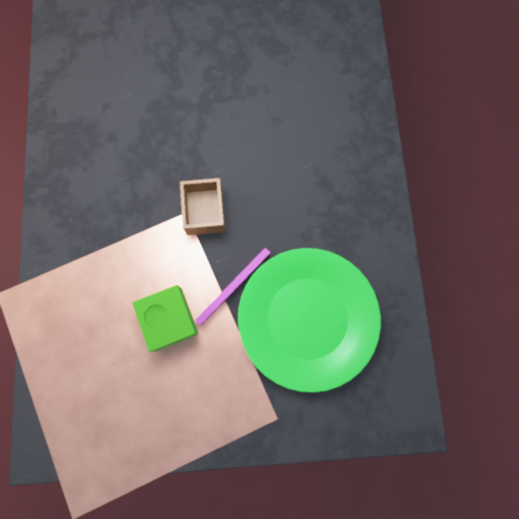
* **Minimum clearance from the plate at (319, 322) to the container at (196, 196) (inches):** 4 in
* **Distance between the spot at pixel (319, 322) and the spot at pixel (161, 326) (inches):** 11 in
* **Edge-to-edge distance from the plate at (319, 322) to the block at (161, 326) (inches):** 3 in
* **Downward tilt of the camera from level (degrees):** 78°
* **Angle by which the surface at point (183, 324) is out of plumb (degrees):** 90°
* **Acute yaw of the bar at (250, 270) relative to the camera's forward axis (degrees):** 40°
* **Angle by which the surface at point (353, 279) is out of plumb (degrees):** 68°
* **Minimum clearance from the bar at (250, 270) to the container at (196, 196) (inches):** 3 in
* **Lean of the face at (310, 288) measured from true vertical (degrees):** 90°
